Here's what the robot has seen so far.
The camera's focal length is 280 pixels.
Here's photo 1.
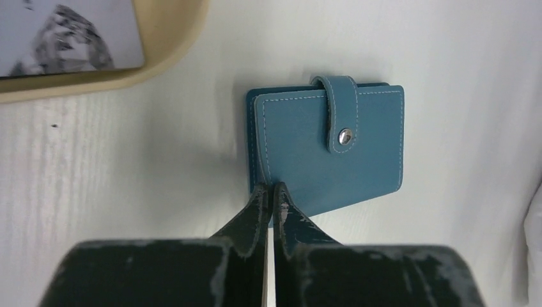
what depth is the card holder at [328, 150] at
About 0.154 m

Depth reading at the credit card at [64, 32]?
About 0.096 m

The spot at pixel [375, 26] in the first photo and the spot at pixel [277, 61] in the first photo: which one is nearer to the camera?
The spot at pixel [277, 61] in the first photo

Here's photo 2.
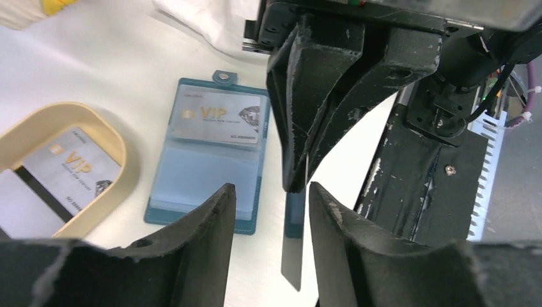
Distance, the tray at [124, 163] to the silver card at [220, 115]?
About 0.102 m

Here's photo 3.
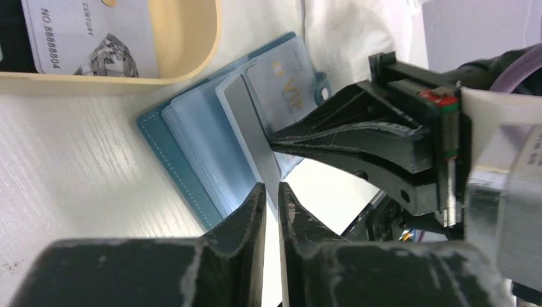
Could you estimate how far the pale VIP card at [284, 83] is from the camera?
About 0.227 m

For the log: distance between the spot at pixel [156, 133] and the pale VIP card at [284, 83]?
About 0.112 m

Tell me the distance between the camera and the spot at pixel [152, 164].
About 0.163 m

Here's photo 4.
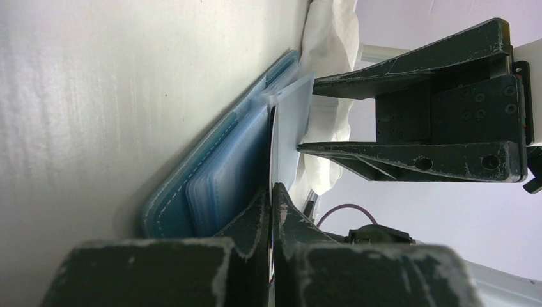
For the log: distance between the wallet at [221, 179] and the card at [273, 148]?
About 0.054 m

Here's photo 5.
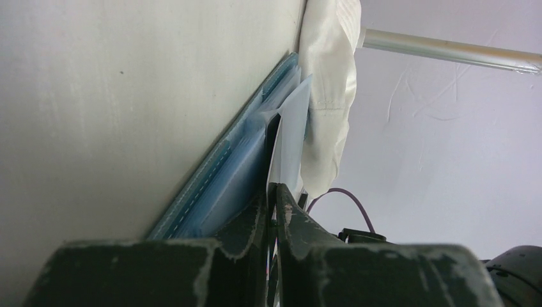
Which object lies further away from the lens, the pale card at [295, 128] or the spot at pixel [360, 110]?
The spot at pixel [360, 110]

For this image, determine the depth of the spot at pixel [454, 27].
About 0.494 m

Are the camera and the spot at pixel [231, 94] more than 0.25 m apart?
No

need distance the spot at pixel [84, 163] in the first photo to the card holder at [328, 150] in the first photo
About 0.118 m

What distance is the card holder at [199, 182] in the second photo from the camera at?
About 0.263 m

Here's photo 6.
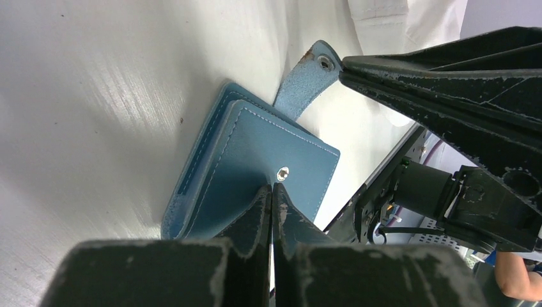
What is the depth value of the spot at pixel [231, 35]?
About 0.124 m

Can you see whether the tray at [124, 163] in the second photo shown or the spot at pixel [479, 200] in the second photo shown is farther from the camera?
The spot at pixel [479, 200] in the second photo shown

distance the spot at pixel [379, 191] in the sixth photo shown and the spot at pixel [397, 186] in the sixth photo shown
About 0.040 m

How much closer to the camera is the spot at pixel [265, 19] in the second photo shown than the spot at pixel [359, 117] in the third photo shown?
0.090 m

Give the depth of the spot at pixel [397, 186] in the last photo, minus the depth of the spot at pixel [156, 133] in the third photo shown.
0.199 m

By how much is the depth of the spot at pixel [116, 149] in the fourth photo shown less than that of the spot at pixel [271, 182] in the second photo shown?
0.219 m

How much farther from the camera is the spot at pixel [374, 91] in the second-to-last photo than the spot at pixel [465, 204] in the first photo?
0.307 m

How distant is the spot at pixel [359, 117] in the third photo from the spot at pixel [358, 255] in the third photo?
About 0.170 m

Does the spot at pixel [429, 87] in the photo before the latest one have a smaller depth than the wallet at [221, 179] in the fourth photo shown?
No

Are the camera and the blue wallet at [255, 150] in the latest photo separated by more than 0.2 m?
No

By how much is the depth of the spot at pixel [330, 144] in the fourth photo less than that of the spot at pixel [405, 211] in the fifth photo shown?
0.468 m

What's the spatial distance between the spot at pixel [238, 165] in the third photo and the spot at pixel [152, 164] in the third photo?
About 0.056 m

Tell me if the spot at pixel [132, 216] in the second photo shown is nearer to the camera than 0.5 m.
Yes

